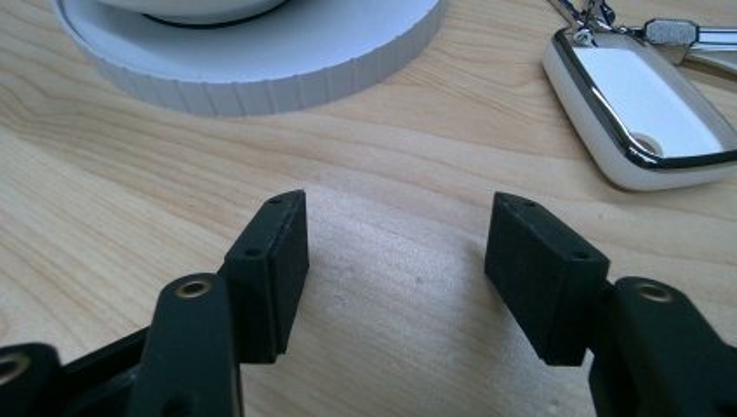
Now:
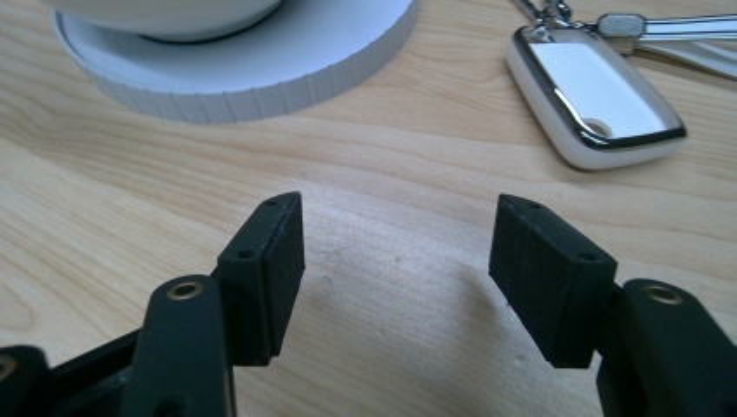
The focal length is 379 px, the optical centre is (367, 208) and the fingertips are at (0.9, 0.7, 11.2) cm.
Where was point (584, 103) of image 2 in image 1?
[632, 116]
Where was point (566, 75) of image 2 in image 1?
[611, 83]
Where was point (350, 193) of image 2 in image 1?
[367, 202]
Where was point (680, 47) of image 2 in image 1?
[733, 59]
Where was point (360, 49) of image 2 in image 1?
[385, 43]
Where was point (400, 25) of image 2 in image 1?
[429, 19]
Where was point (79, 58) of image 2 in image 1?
[77, 36]
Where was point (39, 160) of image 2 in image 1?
[27, 147]
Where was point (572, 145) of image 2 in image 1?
[616, 161]
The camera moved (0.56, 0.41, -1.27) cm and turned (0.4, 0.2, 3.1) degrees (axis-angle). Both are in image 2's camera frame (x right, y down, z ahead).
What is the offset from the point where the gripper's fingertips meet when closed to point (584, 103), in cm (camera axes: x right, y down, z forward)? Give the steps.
Match in image 1: (632, 116)
Lens distortion: small
Without the rotation = (632, 116) rotated by (-0.4, -0.2, -3.1) degrees = (624, 105)
Shift in x = 624 - 584 = 40 px
Pixels from centre = 624 - 367 = 257 px
Depth = (focal length * move right - pixels from centre * move ahead) / shift = (379 * 0.56 - 257 * (-1.27)) / 40 = (212.24 - (-326.39)) / 40 = 538.63 / 40 = 13.5 cm
Right of the camera = (x - centre x) * depth / focal length = (584 - 367) * 13.5 / 379 = 7.7 cm
Down from the camera = (y - centre y) * depth / focal length = (103 - 208) * 13.5 / 379 = -3.7 cm
From the fingertips = (right, down, depth) - fingertips = (7.7, -3.7, 13.5) - (0.9, 0.7, 11.2) = (6.8, -4.4, 2.3) cm
Would the fingertips close on that exact spot? no
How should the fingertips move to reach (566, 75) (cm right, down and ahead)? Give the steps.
Match in image 1: (611, 83)
Lens distortion: small
Without the rotation = (611, 83) rotated by (-0.4, -0.2, -3.1) degrees = (602, 73)
Shift in x = 602 - 566 = 36 px
Pixels from centre = 602 - 367 = 235 px
Depth = (focal length * move right - pixels from centre * move ahead) / shift = (379 * 0.56 - 235 * (-1.27)) / 36 = (212.24 - (-298.45)) / 36 = 510.69 / 36 = 14.2 cm
Right of the camera = (x - centre x) * depth / focal length = (566 - 367) * 14.2 / 379 = 7.5 cm
Down from the camera = (y - centre y) * depth / focal length = (75 - 208) * 14.2 / 379 = -5.0 cm
From the fingertips = (right, down, depth) - fingertips = (7.5, -5.0, 14.2) - (0.9, 0.7, 11.2) = (6.6, -5.7, 3.0) cm
Would the fingertips close on that exact spot? no
